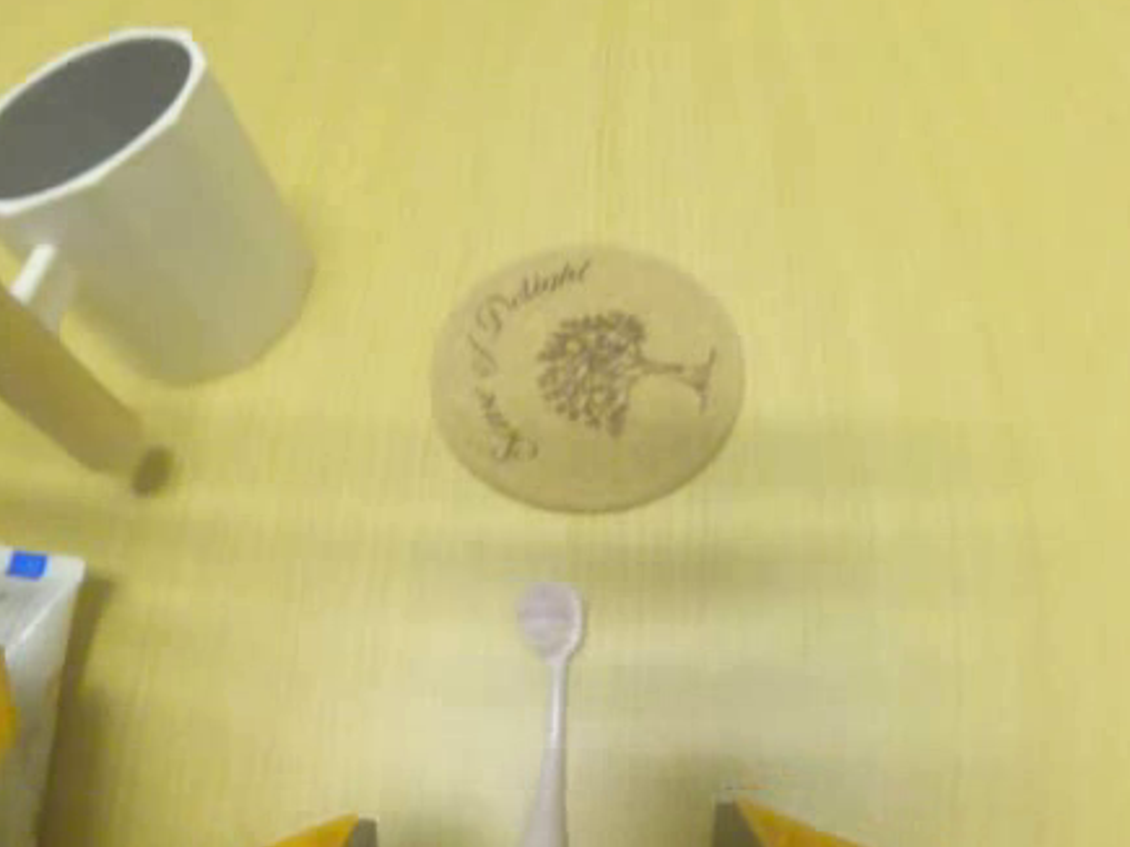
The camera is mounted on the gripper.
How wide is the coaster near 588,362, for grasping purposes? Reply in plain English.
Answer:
A gripper closing on the coaster near 588,362 needs an opening of about 79mm.
